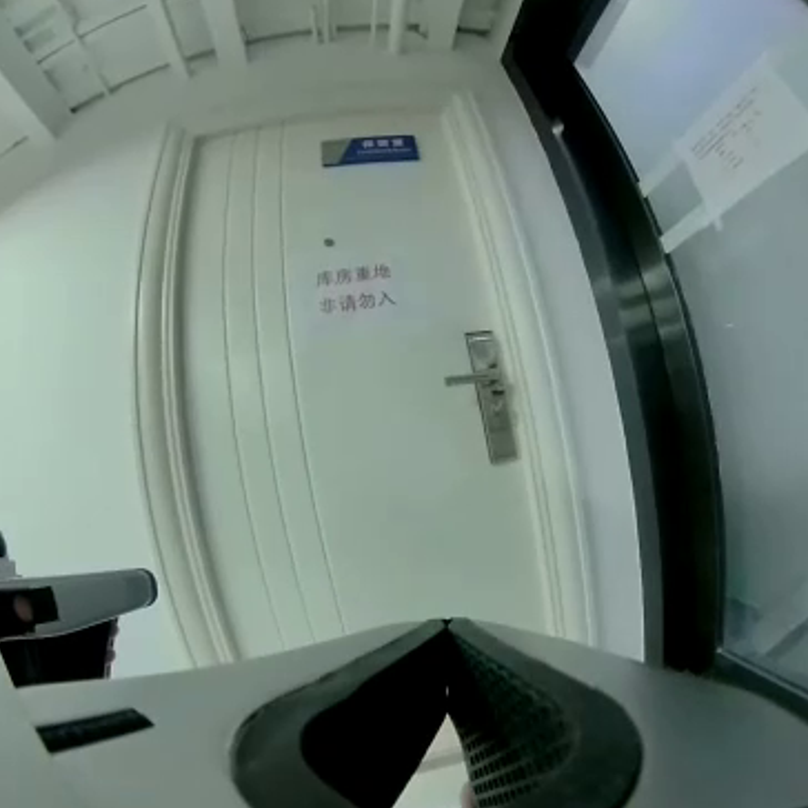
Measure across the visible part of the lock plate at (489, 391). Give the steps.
Actual size ≈ 33.0 cm
Edge pixels: (465, 335), (498, 461)
Apparent size = √((498 − 465)² + (461 − 335)²) = 130 px
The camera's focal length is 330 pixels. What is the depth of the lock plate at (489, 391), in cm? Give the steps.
Depth = focal length × actual size ÷ apparent size = 330 × 33.0 ÷ 130 = 83.8 cm
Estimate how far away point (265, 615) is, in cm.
71.0
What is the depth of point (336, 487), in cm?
75.4
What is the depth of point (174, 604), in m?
0.616
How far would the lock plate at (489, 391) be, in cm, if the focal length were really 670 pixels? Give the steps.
Depth = focal length × actual size ÷ apparent size = 670 × 33.0 ÷ 130 = 170.1 cm
